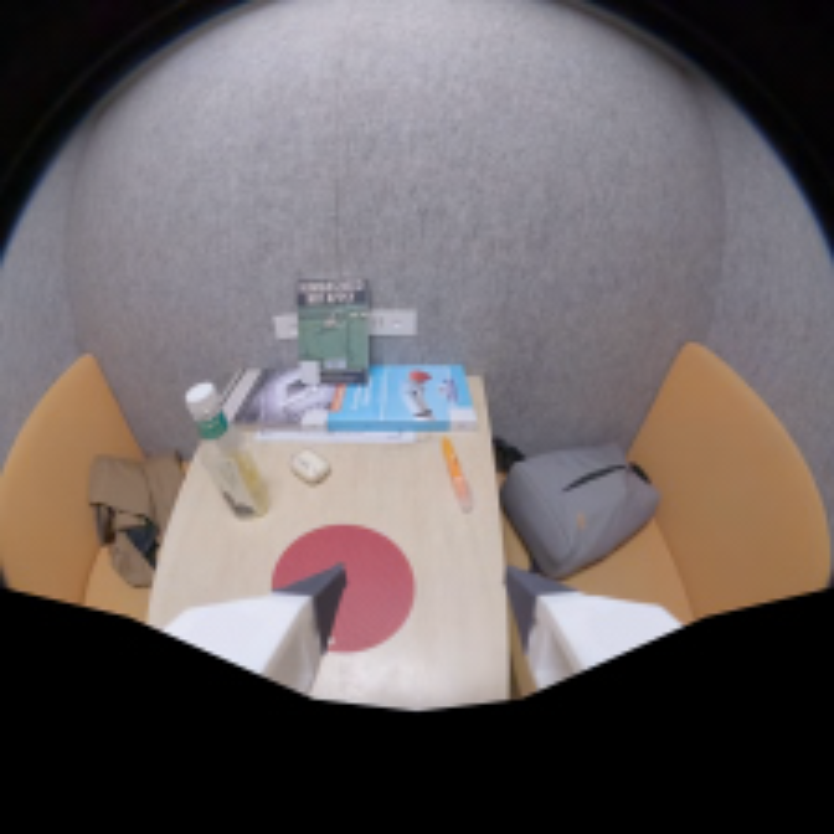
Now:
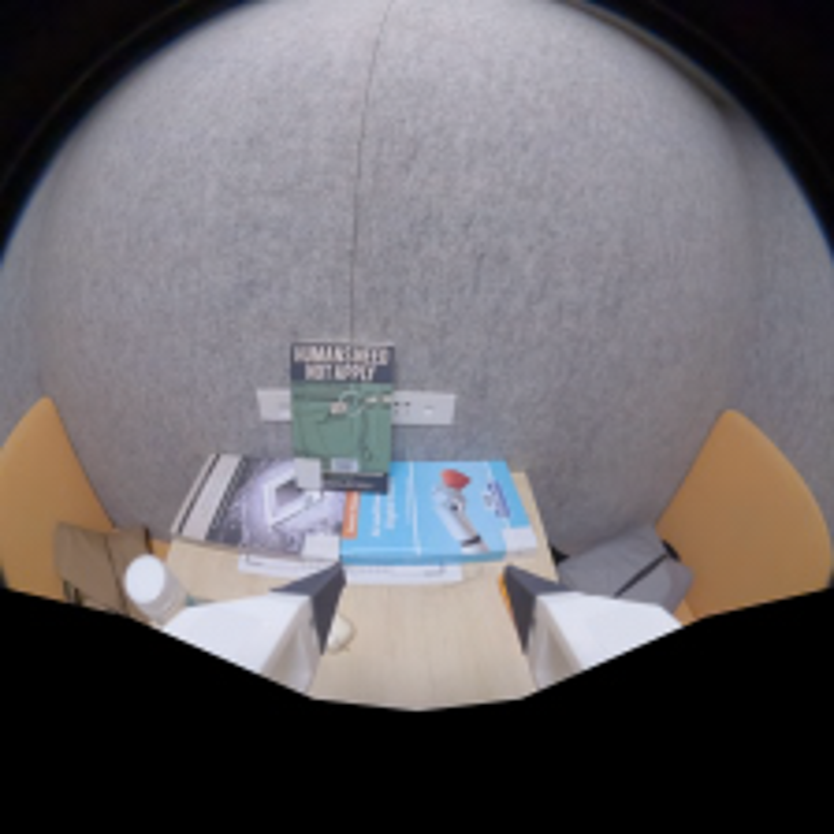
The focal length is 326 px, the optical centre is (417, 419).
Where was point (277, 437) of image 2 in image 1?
[288, 352]
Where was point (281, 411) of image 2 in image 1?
[290, 330]
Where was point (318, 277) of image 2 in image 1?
[313, 235]
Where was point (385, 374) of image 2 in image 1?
[361, 297]
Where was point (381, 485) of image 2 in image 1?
[361, 378]
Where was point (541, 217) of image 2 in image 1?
[469, 180]
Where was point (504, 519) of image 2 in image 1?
[453, 402]
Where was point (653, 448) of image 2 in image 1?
[606, 367]
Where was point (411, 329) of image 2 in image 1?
[379, 266]
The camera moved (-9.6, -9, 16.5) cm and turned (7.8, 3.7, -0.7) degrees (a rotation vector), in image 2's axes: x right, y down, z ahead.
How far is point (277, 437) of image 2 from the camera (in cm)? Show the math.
In image 1: (288, 352)
Lens distortion: too large to triangulate
Depth by eye ~ 48.8 cm
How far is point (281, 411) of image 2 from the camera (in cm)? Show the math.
In image 1: (290, 330)
Lens distortion: too large to triangulate
Depth by eye ~ 46.1 cm
